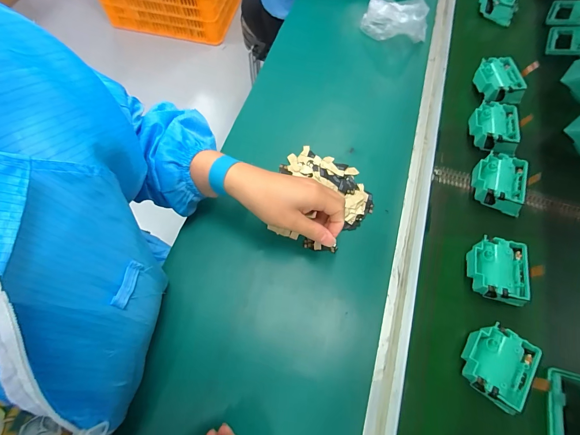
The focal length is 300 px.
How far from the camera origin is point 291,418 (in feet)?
1.347

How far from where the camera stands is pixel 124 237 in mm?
252

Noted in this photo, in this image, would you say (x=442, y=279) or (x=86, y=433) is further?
(x=442, y=279)

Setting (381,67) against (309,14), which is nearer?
(381,67)

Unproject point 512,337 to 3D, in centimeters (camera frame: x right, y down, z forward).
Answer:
(25.7, 13.9, 34.1)

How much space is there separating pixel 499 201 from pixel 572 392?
0.246 m

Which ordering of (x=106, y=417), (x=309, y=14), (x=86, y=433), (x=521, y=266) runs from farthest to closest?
(x=309, y=14) > (x=521, y=266) > (x=106, y=417) > (x=86, y=433)

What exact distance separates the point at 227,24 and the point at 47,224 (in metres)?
1.799

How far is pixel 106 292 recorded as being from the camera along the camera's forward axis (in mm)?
238

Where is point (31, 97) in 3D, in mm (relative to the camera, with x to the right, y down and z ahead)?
(-168, -78, 192)

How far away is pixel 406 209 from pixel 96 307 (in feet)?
1.318

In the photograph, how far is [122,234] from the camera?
25.0cm

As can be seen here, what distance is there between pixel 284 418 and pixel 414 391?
7.13 inches

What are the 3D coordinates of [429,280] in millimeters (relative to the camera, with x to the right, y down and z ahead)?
(198, 89, 419)

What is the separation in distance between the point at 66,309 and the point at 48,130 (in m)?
0.125

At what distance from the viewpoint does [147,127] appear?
33.2cm

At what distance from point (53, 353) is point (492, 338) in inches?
16.79

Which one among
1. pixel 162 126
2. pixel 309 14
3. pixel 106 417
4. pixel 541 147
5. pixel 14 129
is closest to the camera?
pixel 14 129

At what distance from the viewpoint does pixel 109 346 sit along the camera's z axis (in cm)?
24.2

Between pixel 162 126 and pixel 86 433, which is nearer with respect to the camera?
pixel 86 433

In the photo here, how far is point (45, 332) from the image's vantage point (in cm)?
19.8

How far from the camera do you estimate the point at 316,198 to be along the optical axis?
328 mm

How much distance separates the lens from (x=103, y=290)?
0.773 ft
